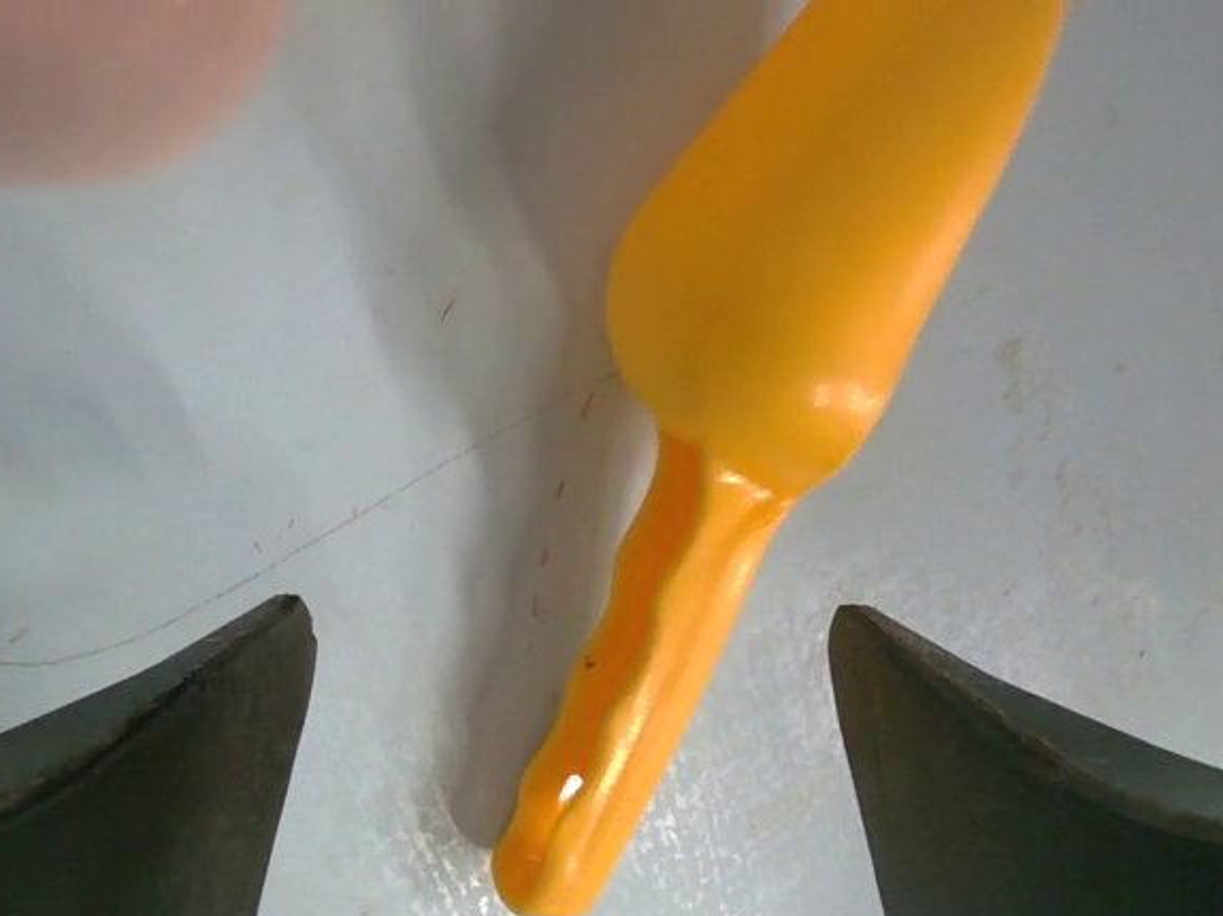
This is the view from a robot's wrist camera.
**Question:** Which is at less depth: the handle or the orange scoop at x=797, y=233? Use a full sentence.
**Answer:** The handle and the orange scoop at x=797, y=233 differ in depth, and the closer of them is the orange scoop.

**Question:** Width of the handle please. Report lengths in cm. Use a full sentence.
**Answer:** The real width of the handle is roughly 2.7cm.

